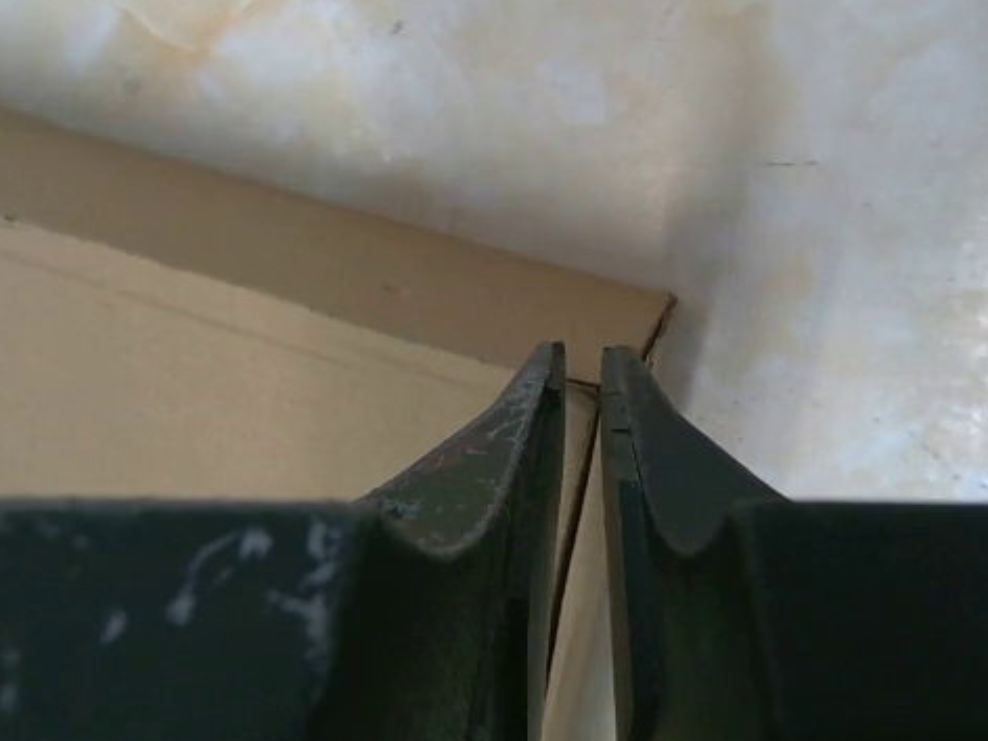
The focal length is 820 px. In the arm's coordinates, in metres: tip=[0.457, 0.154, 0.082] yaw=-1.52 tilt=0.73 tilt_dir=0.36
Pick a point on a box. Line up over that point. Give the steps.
Box: at (160, 327)
Going straight down, the gripper lands at: (629, 309)
Gap right in the picture ~ -0.100 m
Gap up in the picture ~ -0.003 m
Picture right, in the arm's axes = (cos(yaw), sin(yaw)) = (cos(-1.52), sin(-1.52)) = (0.051, -0.999)
Picture up, in the arm's axes = (-sin(yaw), cos(yaw)) = (0.999, 0.051)
Move = gap right * picture right + gap up * picture up = -0.100 * (0.051, -0.999) + (-0.003) * (0.999, 0.051) = (-0.008, 0.100) m
Goal = tip + move = (0.457, 0.154) + (-0.008, 0.100) = (0.449, 0.254) m
Length of the move = sqrt((-0.008)**2 + 0.100**2) = 0.100 m
Lined up before moving (within 0.02 m)? 0.100 >= 0.02, so no
